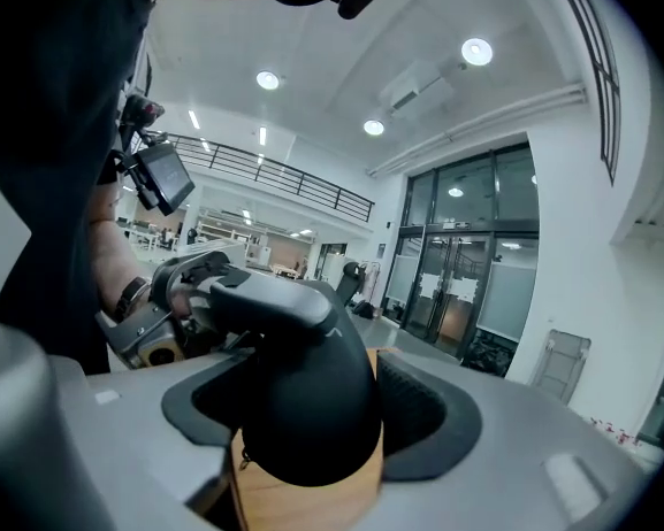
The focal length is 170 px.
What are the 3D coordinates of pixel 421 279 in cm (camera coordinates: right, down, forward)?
(206.5, 32.7, 378.2)

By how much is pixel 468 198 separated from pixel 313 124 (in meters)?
4.490

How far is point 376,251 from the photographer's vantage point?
4.919 m

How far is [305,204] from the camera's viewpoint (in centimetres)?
442.3

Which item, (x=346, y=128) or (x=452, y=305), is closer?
(x=452, y=305)

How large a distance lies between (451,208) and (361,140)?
3.215 metres

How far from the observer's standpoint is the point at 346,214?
4.909m

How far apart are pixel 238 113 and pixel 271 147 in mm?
1617

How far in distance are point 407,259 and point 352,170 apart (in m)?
3.262

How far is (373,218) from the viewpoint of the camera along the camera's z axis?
534.7 cm

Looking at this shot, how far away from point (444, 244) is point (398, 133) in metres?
3.192

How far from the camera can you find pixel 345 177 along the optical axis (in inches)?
200.35

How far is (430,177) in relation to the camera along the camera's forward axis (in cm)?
406.4

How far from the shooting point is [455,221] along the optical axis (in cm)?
335.7

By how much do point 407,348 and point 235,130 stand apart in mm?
7560

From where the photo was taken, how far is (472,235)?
2911 millimetres

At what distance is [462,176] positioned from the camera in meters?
3.300

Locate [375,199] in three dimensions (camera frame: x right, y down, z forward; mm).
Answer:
(1439, -2150, 5416)

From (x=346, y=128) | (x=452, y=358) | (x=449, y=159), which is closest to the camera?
(x=452, y=358)

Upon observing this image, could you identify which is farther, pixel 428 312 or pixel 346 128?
pixel 346 128

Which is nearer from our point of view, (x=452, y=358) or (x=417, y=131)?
(x=452, y=358)

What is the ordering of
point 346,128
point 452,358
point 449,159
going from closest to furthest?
point 452,358 < point 449,159 < point 346,128

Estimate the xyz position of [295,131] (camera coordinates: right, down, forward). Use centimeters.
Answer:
(-105.0, -406.7, 441.4)
